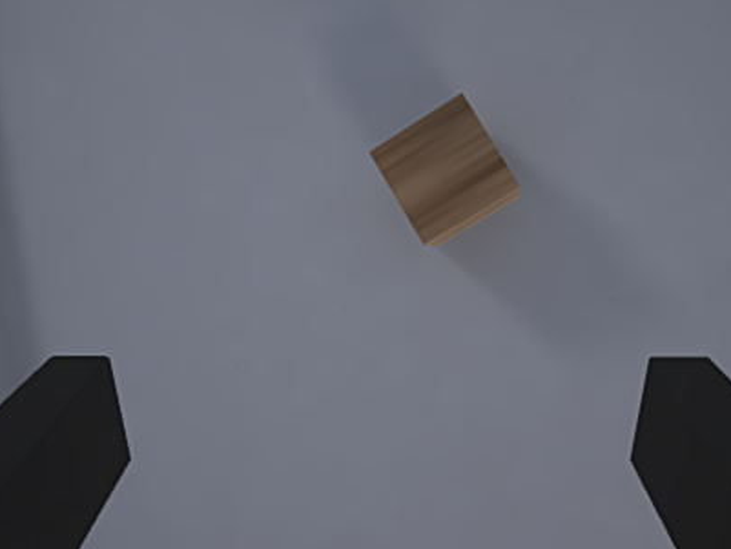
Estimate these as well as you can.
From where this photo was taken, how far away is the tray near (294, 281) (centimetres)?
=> Depth: 16.9 centimetres.
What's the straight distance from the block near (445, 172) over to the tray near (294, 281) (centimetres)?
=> It comes to 5.7 centimetres.
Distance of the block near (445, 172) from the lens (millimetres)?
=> The depth is 134 millimetres.
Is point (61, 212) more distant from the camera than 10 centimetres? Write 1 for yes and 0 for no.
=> 1
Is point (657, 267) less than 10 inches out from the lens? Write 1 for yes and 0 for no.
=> 1
